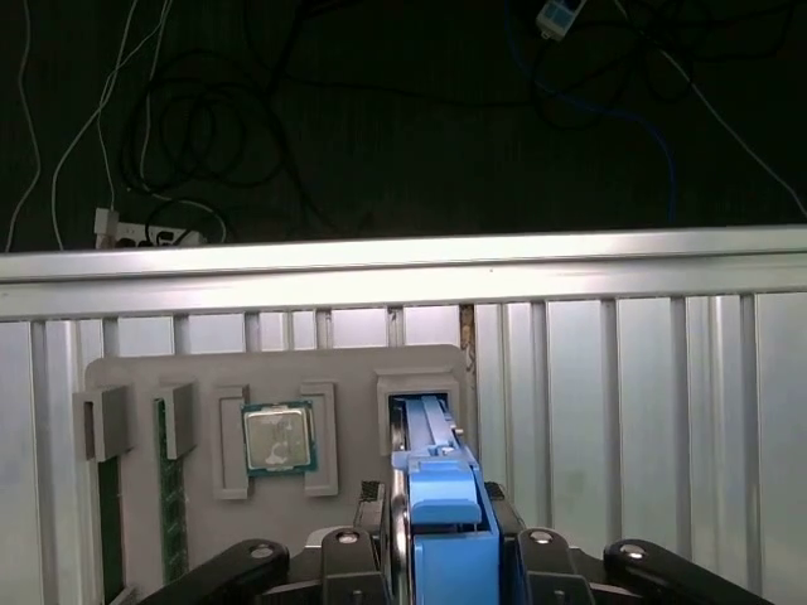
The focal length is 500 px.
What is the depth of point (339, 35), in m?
1.087
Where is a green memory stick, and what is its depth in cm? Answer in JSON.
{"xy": [168, 493], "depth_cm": 24.8}
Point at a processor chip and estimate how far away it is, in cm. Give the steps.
Location: (279, 437)
Opposite edges: (243, 442), (312, 435)
Apparent size = √((312 − 243)² + (442 − 435)²) = 69 px
True size ≈ 3.6 cm
Distance = focal length × true size / apparent size = 500 × 3.6 / 69 = 26.1 cm
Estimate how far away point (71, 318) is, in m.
0.275
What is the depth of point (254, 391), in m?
0.263
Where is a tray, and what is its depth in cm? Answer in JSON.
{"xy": [342, 367], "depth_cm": 26.8}
